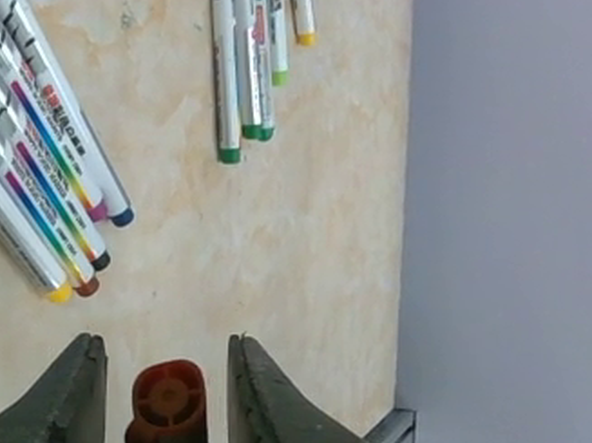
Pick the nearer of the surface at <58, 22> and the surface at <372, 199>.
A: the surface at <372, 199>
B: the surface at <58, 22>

B: the surface at <58, 22>

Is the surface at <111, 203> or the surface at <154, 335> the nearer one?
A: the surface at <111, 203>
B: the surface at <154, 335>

A: the surface at <111, 203>

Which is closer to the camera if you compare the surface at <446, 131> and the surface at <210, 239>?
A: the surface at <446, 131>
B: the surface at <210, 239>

B: the surface at <210, 239>

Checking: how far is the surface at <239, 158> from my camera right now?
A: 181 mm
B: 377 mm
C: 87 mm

B: 377 mm

